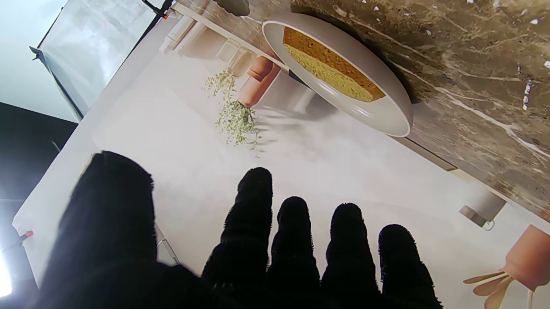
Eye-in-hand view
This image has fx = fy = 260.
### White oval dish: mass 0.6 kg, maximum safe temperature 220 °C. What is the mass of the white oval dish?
The white oval dish has a mass of 0.6 kg.

### Give me the range from the camera to point (249, 30). (in cm)
60.9cm

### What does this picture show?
A black, fabric-covered hand reaches toward a white oval dish holding a brown and yellow spongy piece, on a brown marble-patterned surface in front of a pale backdrop.

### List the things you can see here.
Black gripper fingers, a white dish with a brown and yellow piece in it, a marble-patterned surface, a pale backdrop with green sprigs and terracotta pots, and a bright light.

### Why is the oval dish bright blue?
The oval dish isn't blue; it's white.

